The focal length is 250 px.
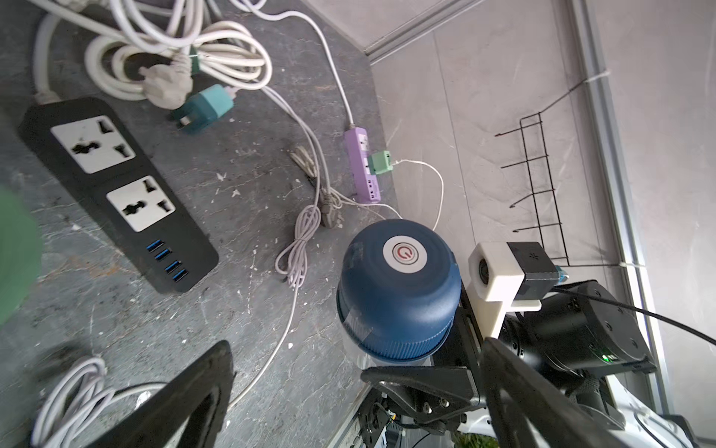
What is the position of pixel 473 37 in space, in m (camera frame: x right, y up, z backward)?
(0.298, 0.422, -0.641)

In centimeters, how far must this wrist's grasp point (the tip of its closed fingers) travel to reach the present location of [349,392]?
39.9

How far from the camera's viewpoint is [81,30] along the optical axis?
212 mm

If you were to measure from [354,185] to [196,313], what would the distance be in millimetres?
363

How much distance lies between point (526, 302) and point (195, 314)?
293 millimetres

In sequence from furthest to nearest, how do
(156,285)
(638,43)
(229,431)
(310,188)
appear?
(638,43) → (310,188) → (229,431) → (156,285)

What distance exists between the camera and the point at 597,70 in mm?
513

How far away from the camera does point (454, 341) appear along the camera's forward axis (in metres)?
0.191

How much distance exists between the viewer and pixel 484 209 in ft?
2.212

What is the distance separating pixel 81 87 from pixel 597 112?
79.9cm

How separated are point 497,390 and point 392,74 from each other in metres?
0.813

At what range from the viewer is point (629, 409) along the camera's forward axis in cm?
24.4

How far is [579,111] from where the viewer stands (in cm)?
55.3

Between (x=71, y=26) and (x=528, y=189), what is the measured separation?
0.784m

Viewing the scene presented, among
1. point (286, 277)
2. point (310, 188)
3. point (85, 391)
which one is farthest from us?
point (310, 188)

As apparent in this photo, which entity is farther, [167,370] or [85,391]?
[167,370]

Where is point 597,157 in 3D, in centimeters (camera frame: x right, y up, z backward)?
(52.4, 11.5, -54.3)

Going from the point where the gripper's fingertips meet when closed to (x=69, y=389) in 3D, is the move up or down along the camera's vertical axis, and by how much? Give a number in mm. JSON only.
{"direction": "down", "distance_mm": 61}

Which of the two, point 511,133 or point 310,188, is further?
point 511,133

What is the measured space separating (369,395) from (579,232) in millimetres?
573

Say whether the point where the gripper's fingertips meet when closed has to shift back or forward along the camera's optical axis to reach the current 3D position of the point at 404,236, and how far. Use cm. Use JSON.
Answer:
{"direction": "forward", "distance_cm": 8.0}

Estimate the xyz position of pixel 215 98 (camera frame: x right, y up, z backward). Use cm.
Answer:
(-14.7, 11.3, -26.1)

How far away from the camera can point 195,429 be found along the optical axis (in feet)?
0.259

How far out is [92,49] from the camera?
20.3cm

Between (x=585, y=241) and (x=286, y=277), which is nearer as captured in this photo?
(x=286, y=277)

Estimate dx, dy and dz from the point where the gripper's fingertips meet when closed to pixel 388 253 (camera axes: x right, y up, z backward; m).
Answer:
(0.021, 0.027, -0.070)

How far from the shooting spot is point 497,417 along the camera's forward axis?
0.085 meters
